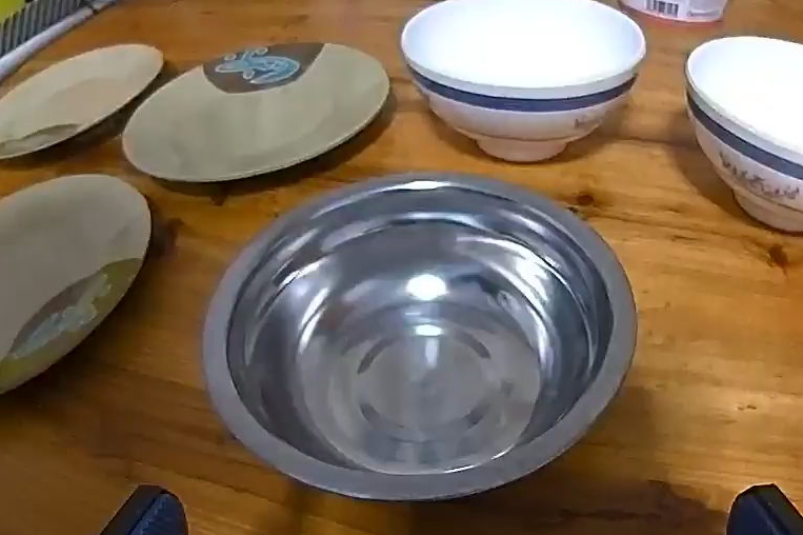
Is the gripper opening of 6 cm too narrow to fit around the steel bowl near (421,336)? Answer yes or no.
Yes.

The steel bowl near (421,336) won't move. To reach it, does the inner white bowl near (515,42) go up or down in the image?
Down.

